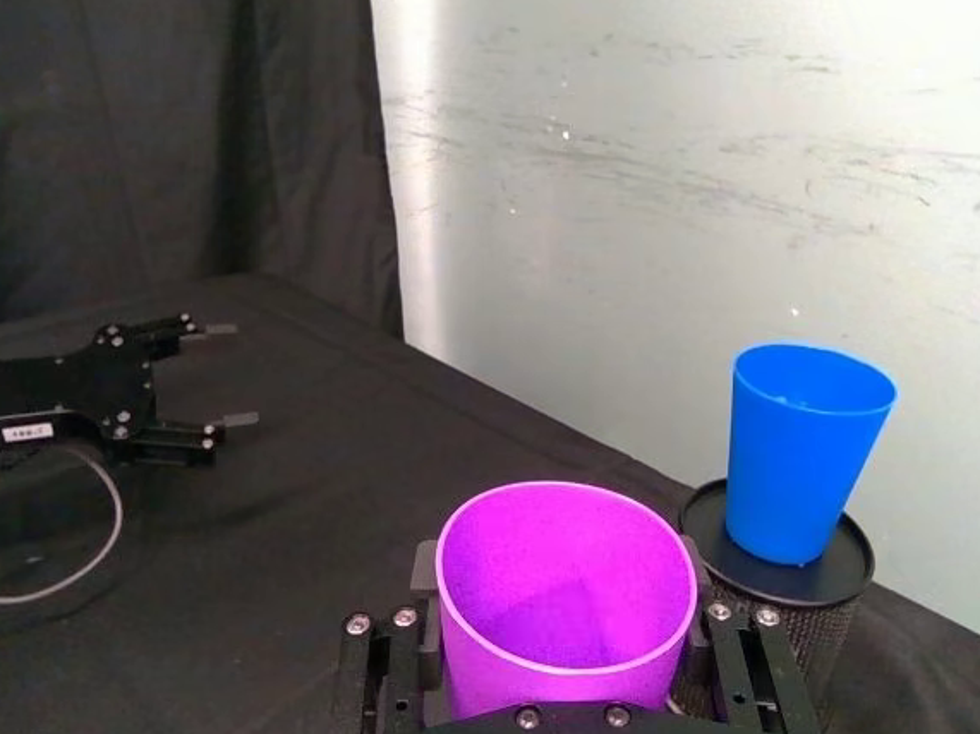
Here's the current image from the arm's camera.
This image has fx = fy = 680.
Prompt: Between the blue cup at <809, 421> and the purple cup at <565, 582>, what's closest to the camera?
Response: purple cup

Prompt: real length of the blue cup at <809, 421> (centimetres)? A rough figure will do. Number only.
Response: 10

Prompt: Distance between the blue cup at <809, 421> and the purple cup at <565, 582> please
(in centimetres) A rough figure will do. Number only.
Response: 14

